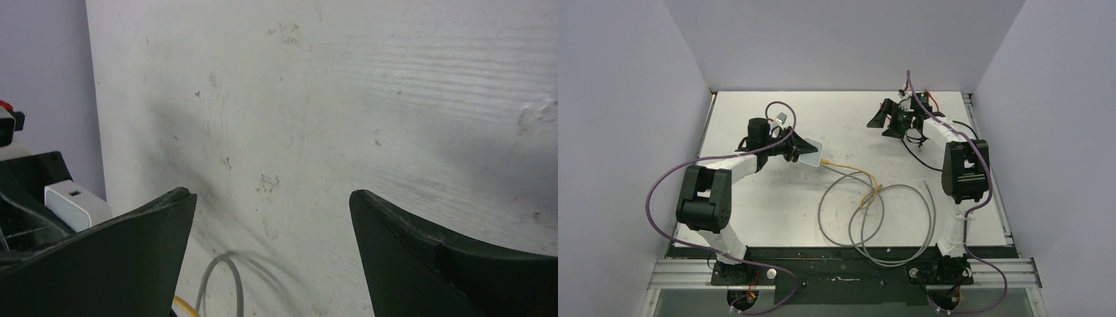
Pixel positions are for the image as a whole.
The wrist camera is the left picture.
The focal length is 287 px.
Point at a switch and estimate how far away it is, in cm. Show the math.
Location: (73, 201)
Opposite edges: (65, 221), (86, 189)
Span in the image = sqrt((86 - 65)^2 + (221 - 189)^2) = 38 px
True span: about 3.7 cm
Distance from the camera = focal length * true span / span in the image = 287 * 3.7 / 38 = 27.9 cm
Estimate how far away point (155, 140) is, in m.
0.467
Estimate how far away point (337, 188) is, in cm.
23.1
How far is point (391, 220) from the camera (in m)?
0.098
